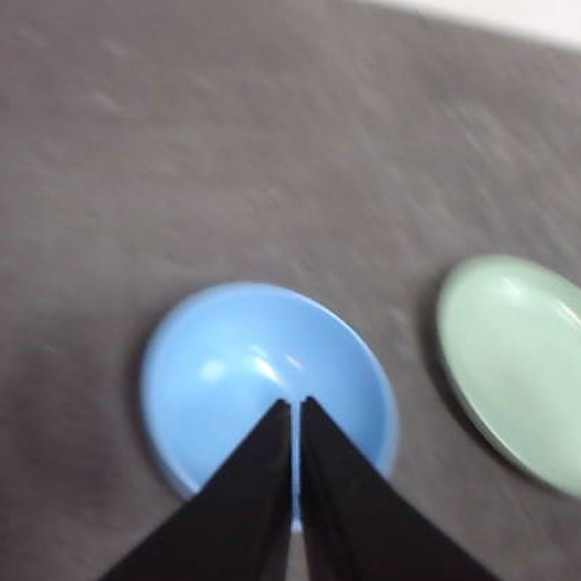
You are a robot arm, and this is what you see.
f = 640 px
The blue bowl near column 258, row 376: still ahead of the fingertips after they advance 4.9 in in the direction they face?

yes

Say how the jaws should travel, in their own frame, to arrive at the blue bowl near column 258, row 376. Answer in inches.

left 0.9 in, down 4.9 in, forward 9.0 in

